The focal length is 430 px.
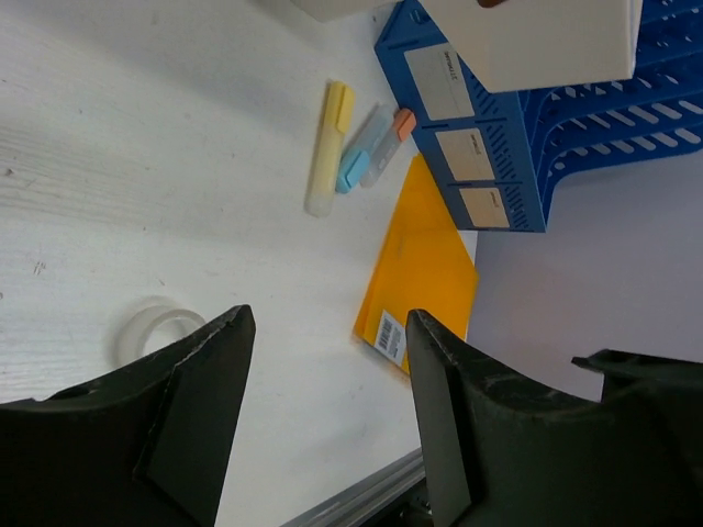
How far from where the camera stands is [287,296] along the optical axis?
0.35 m

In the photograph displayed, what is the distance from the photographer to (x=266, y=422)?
13.50 inches

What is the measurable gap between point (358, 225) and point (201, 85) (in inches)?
8.06

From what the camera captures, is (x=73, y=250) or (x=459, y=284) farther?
(x=459, y=284)

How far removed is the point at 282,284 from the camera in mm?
347

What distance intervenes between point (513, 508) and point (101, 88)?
25.4 centimetres

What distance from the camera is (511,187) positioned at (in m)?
0.53

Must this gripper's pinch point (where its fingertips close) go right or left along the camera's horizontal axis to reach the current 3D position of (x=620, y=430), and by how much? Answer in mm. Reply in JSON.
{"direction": "right", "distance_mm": 30}

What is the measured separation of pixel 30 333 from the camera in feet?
0.67

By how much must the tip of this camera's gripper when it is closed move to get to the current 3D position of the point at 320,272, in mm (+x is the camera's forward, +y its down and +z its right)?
(236, -12, -15)

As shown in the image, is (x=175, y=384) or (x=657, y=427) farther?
(x=175, y=384)

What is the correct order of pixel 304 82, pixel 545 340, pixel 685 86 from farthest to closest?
1. pixel 545 340
2. pixel 685 86
3. pixel 304 82

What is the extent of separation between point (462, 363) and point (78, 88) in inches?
8.93

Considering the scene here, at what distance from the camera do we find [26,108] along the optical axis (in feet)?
0.64

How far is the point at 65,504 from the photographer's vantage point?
57 mm

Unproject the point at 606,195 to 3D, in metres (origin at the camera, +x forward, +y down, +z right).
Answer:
(0.694, -0.116, 0.428)

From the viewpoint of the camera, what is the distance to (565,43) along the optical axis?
0.21m

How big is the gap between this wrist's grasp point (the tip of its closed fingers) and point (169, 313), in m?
0.15

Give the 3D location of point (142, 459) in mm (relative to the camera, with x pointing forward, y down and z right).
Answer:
(71, 32, -33)

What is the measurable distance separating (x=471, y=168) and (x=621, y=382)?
0.942 ft

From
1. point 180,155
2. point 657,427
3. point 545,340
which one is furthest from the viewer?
point 545,340

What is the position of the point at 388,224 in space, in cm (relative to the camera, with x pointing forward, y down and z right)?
(48.0, -4.8, 5.0)

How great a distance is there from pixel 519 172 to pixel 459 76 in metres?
0.15

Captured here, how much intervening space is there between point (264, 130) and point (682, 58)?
19.28 inches

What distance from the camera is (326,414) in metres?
0.41

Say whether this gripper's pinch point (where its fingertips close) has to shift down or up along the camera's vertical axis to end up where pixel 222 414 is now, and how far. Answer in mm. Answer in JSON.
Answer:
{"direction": "down", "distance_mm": 22}
